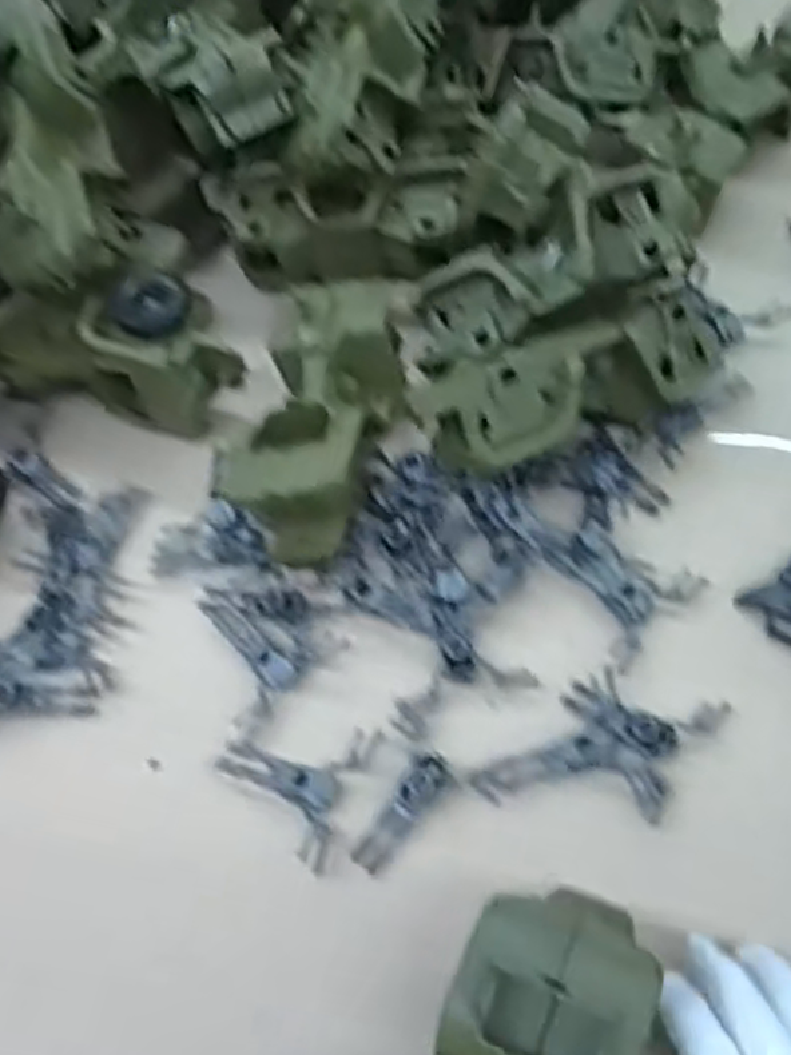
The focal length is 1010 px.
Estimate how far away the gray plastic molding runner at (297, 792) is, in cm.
51.5
